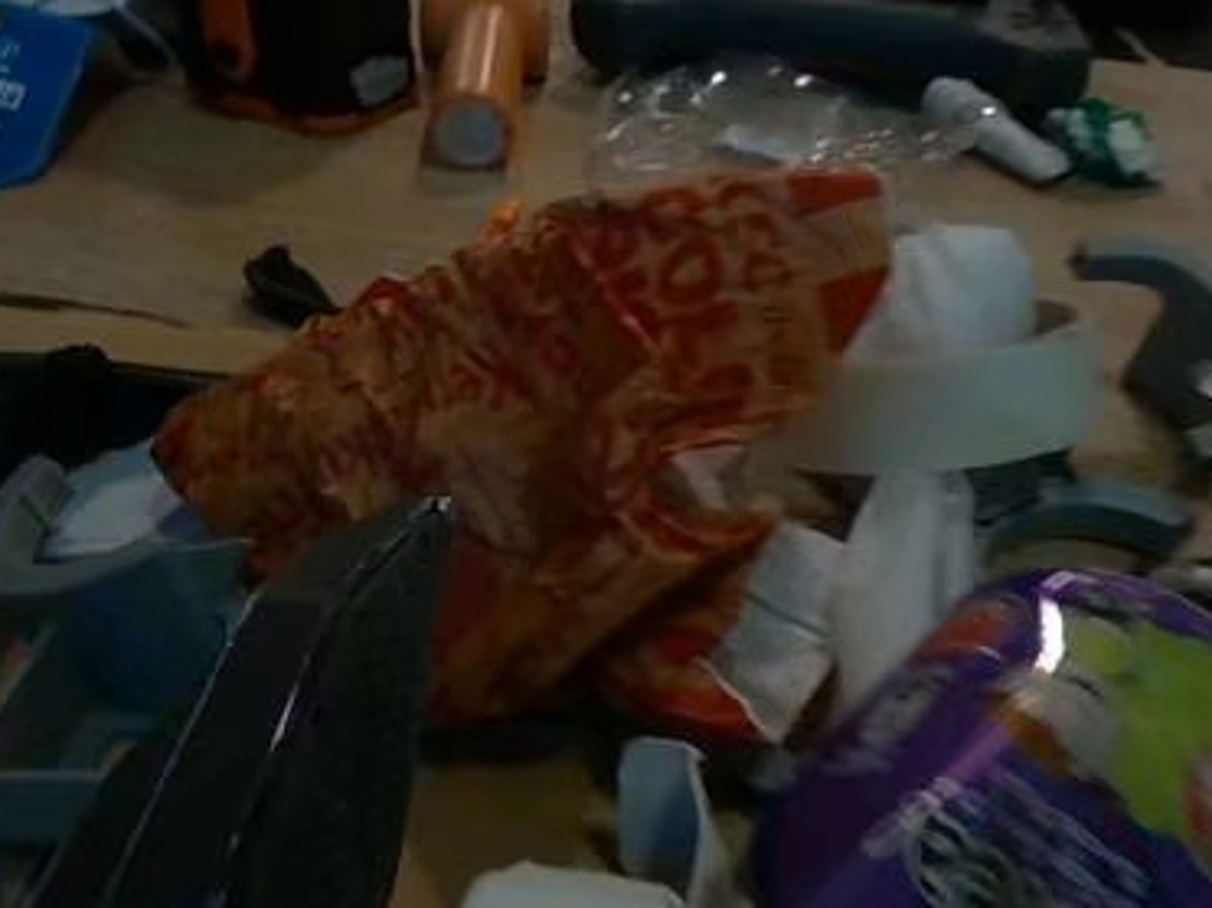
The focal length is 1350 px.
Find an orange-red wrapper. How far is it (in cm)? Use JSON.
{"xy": [560, 377], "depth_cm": 23.9}
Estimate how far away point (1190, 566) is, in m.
0.222
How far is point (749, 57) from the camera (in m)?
0.536
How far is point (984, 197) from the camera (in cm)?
47.2
